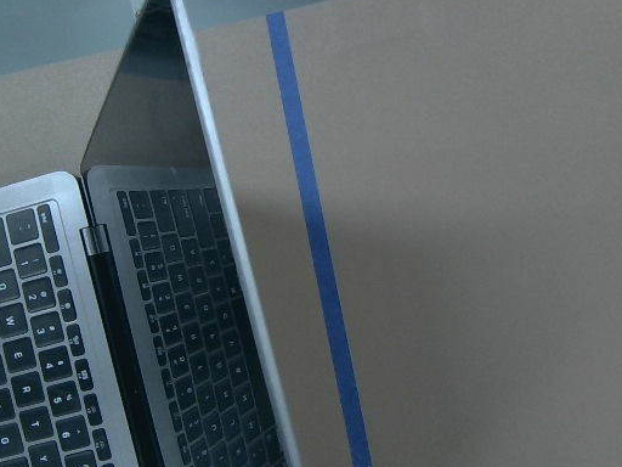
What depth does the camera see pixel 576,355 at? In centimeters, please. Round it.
29 cm
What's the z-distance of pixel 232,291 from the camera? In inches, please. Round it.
12 in
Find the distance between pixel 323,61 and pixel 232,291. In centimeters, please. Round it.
13 cm
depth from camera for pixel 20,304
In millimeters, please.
304 mm
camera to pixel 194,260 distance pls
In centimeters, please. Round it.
31 cm
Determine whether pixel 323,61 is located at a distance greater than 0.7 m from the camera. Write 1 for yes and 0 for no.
0
